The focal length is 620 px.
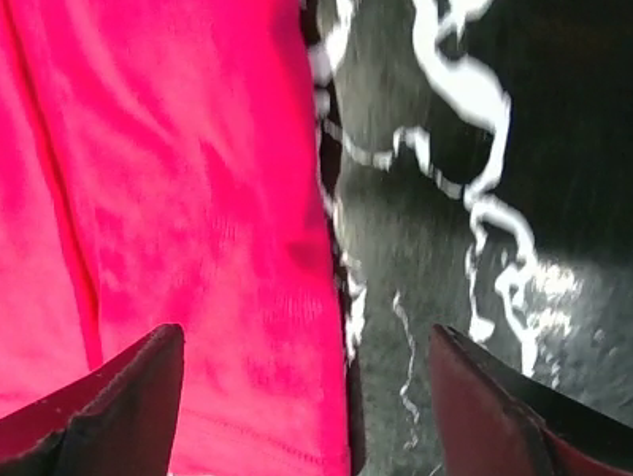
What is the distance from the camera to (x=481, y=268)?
0.182 metres

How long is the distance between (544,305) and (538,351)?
0.62 inches

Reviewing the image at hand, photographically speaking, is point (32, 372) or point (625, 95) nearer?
point (625, 95)

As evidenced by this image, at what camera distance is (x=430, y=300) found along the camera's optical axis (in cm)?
19.1

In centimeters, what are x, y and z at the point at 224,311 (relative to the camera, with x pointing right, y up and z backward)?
(-3.1, -2.5, -21.1)

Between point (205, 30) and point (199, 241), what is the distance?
0.218 ft

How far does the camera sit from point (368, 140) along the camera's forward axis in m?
0.180

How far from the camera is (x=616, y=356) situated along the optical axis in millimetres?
177

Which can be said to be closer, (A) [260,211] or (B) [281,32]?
(B) [281,32]

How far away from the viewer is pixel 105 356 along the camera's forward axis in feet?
0.752

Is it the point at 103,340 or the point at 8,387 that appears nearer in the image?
the point at 103,340

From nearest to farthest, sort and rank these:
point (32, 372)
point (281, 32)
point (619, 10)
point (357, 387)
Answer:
point (619, 10)
point (281, 32)
point (357, 387)
point (32, 372)

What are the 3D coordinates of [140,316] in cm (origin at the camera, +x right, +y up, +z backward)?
(-6.3, -2.8, -22.0)

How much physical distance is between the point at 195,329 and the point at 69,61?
0.320 ft

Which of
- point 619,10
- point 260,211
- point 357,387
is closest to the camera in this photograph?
point 619,10

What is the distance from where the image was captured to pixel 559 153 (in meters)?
0.163

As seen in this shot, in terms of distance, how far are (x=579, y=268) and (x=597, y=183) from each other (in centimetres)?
2.5

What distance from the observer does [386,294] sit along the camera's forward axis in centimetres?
19.6

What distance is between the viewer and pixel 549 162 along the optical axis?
165mm

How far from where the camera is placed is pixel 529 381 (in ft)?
0.348

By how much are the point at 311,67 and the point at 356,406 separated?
115 millimetres

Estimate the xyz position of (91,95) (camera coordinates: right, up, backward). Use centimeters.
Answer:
(-7.2, 4.6, -20.0)

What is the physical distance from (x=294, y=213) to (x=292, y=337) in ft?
0.140
